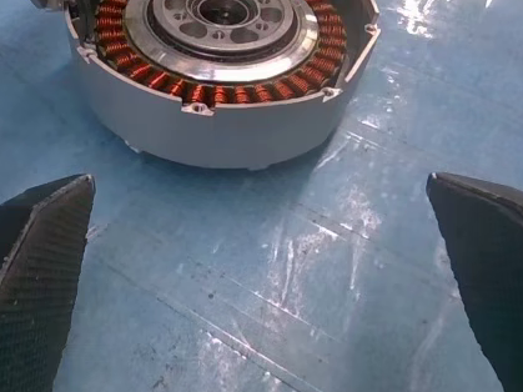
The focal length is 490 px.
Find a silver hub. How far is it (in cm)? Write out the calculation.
Pixel: (222, 10)
Endpoints: (125, 24), (316, 24)
Size in pixels = 316 − 125 = 191 px
True size ≈ 5.9 cm
Depth = focal length × true size ÷ size in pixels = 490 × 5.9 ÷ 191 = 15.1 cm
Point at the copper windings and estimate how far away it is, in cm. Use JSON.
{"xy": [220, 89], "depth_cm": 13.5}
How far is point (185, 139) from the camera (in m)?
0.13
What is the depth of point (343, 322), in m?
0.12
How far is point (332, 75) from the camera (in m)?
0.14
